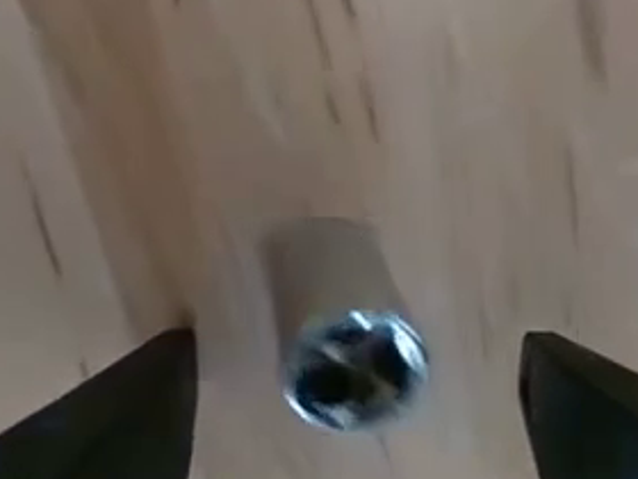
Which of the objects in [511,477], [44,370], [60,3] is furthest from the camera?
[511,477]

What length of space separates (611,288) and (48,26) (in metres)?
0.088

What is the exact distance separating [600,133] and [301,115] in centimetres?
4.2

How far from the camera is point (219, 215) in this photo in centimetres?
10.1

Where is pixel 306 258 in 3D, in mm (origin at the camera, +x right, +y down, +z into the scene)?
(-2, 3, 105)

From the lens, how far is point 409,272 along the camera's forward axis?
0.108 metres

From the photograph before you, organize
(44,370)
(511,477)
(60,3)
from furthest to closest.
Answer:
(511,477), (44,370), (60,3)

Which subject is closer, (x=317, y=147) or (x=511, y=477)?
(x=317, y=147)

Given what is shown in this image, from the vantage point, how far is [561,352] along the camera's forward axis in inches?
3.87

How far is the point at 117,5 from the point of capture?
8.8cm

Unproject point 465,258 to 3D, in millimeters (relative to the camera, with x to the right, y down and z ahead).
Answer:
(21, 3, 109)

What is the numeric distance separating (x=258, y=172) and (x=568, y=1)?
0.046 m

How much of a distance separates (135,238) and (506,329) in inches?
2.27

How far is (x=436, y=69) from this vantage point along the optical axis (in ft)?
0.316

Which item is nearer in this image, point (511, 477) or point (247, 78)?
point (247, 78)

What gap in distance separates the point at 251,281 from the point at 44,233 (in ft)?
0.096

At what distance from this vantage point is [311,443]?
0.119 meters

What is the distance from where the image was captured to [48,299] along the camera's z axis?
0.337 feet

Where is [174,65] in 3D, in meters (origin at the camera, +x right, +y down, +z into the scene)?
(-0.018, -0.022, 0.091)

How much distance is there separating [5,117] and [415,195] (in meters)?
0.055

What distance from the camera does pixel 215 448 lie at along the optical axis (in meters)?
0.117

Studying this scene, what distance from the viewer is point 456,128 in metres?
0.100

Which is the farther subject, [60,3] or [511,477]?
[511,477]
